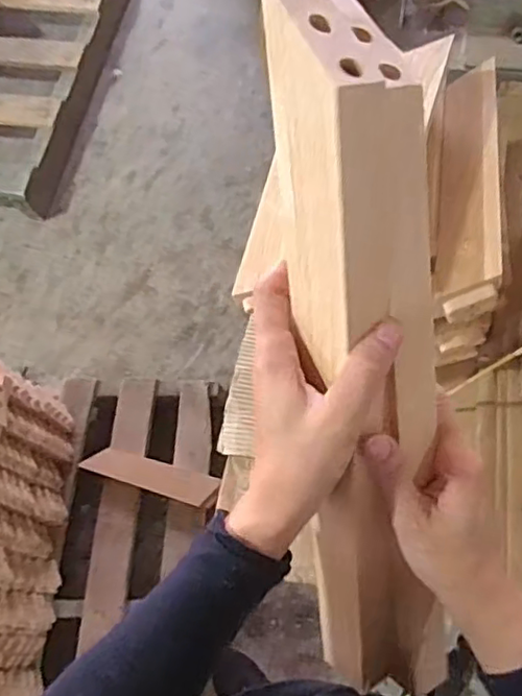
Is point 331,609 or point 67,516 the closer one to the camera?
point 331,609

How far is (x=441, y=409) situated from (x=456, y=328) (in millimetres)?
332

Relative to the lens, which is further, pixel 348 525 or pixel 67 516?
pixel 67 516

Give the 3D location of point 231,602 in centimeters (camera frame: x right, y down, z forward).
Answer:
(-1.4, 13.5, 35.1)

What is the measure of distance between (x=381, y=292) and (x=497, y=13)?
72.5 centimetres

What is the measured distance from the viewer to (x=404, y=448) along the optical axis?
0.360m

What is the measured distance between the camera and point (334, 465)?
334 millimetres

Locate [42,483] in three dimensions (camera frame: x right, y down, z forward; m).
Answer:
(-0.400, 0.252, 1.272)

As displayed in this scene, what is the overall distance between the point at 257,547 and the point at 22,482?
95.9cm

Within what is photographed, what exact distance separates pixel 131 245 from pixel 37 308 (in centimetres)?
27.2

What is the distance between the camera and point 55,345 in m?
1.606

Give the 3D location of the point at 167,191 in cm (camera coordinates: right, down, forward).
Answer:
(-25.1, -43.5, 182.4)

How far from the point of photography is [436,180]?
62.8 centimetres

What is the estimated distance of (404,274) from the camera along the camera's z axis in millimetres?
331

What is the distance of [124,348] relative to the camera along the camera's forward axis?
160.2 cm

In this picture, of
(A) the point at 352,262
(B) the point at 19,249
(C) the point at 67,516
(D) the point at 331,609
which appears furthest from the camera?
(B) the point at 19,249

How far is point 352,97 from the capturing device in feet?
0.903

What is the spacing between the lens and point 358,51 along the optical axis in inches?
11.43

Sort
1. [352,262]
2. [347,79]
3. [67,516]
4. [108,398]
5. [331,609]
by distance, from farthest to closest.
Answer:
1. [108,398]
2. [67,516]
3. [331,609]
4. [352,262]
5. [347,79]

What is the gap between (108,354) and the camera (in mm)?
1592

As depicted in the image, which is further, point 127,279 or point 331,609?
point 127,279

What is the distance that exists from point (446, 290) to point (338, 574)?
0.959ft

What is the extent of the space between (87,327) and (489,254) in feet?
3.946
